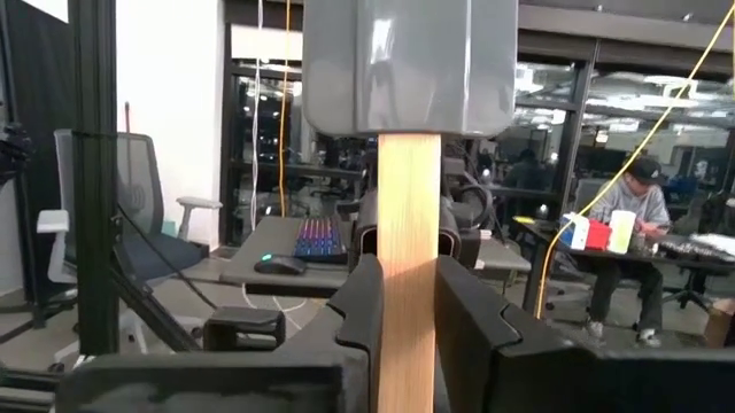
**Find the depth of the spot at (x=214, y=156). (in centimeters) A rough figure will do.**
Around 330 centimeters

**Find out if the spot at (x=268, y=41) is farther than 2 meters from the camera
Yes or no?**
Yes

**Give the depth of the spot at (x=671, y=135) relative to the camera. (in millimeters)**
Around 3339 millimeters

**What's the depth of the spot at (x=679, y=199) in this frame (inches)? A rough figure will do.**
Around 133 inches

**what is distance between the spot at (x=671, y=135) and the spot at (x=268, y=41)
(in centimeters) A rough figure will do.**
Around 378 centimeters

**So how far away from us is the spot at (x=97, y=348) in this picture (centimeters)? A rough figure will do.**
Around 48 centimeters

